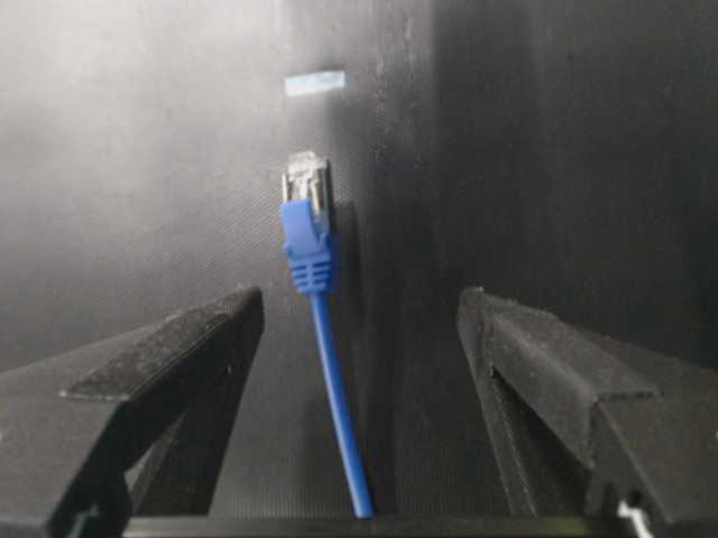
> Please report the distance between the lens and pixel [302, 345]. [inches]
It's 8 in away.
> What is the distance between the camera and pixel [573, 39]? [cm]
Maybe 20 cm.
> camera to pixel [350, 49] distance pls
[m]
I'd say 0.21 m.
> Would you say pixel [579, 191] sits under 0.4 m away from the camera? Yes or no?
Yes
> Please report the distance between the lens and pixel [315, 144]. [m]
Looks like 0.20 m.
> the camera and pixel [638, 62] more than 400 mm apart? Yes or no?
No
